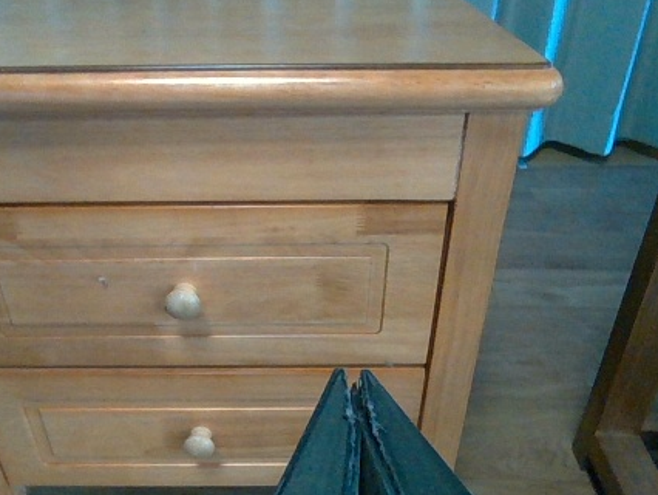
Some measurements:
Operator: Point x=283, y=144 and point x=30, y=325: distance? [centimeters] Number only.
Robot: 24.8
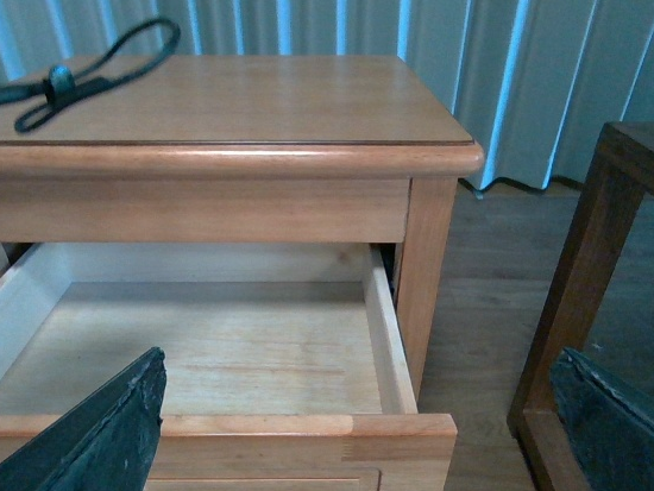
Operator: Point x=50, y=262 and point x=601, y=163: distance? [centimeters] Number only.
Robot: 60.0
